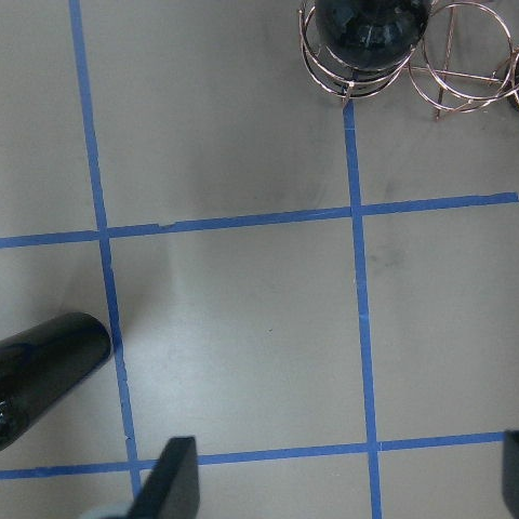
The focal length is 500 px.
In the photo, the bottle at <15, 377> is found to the left of the gripper.
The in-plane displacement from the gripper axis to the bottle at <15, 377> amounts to 21.9 centimetres to the left and 4.2 centimetres down.
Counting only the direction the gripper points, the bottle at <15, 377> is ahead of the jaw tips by 18.8 centimetres.
